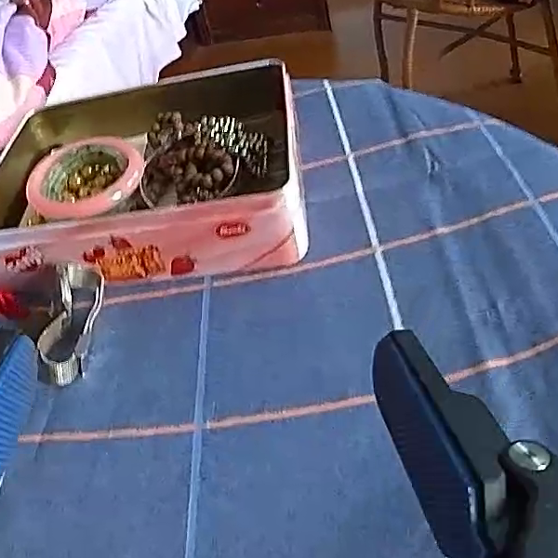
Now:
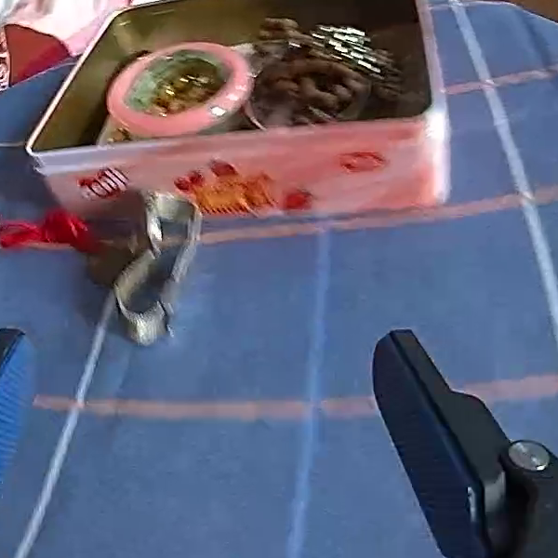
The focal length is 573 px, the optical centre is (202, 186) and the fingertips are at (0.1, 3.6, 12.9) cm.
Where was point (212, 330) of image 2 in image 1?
[118, 374]
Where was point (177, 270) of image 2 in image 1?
[87, 326]
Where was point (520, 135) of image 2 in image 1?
[373, 196]
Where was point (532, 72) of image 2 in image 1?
[390, 141]
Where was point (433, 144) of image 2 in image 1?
[291, 212]
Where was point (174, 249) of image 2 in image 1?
[84, 310]
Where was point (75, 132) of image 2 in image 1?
[0, 217]
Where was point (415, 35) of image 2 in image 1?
[282, 121]
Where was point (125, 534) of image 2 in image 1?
[56, 538]
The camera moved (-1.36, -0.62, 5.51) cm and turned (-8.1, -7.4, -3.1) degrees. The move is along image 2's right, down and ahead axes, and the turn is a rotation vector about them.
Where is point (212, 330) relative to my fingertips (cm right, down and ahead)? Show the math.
Match in image 1: (118, 374)
Lens distortion: too large to triangulate
Depth by eye ≈ 22.2 cm
Right of the camera = (x - centre x) · depth / focal length = (212 - 202) · 22.2 / 573 = 0.4 cm
Down from the camera = (y - centre y) · depth / focal length = (330 - 186) · 22.2 / 573 = 5.6 cm
Offset = (right, down, depth) - fingertips = (0.4, 5.6, 22.2) - (0.1, 3.6, 12.9) = (0.3, 2.0, 9.3) cm
Between the fingers? no
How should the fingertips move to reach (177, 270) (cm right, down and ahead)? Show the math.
Match in image 1: (87, 326)
Lens distortion: too large to triangulate
Depth by eye ≈ 23.4 cm
Right of the camera = (x - centre x) · depth / focal length = (177 - 202) · 23.4 / 573 = -1.0 cm
Down from the camera = (y - centre y) · depth / focal length = (270 - 186) · 23.4 / 573 = 3.4 cm
Offset = (right, down, depth) - fingertips = (-1.0, 3.4, 23.4) - (0.1, 3.6, 12.9) = (-1.1, -0.2, 10.5) cm
Between the fingers? no
